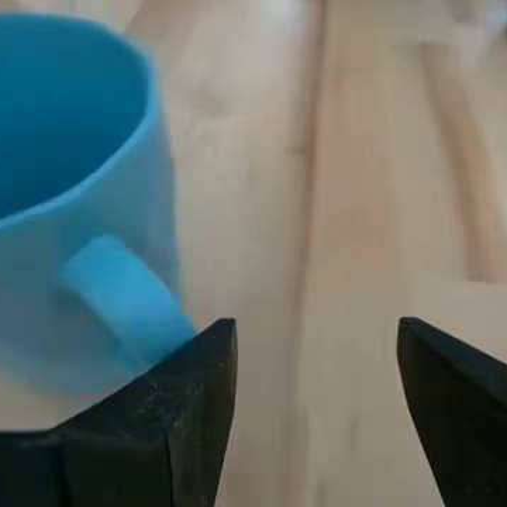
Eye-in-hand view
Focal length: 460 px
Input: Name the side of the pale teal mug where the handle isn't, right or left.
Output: Left
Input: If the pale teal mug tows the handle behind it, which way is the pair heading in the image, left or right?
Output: Left
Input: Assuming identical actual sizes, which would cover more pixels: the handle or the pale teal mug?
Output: The handle
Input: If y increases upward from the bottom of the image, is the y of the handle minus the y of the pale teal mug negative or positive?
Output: Negative
